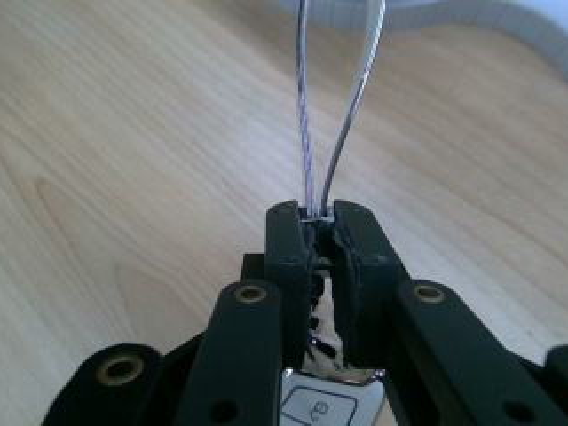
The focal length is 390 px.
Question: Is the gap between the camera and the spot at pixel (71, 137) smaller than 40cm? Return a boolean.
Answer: True

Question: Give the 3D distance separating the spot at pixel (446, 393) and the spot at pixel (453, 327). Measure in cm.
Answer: 1.3cm

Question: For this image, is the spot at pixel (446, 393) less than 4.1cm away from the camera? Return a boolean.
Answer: False

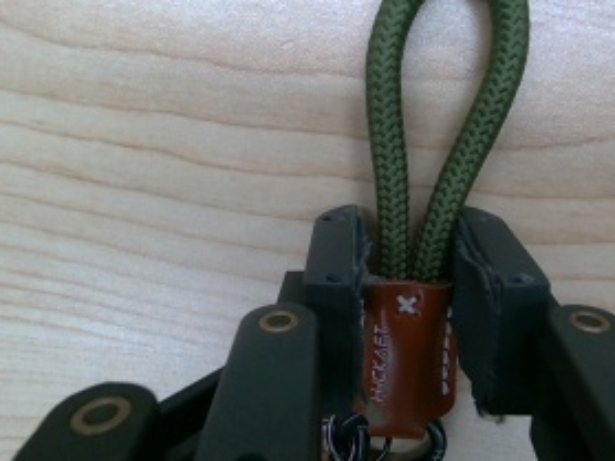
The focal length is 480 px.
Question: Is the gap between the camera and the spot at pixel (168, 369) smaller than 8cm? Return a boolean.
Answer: False

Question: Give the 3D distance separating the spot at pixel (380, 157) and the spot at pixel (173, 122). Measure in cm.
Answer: 4.8cm

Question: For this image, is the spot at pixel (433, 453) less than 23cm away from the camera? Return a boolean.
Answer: True

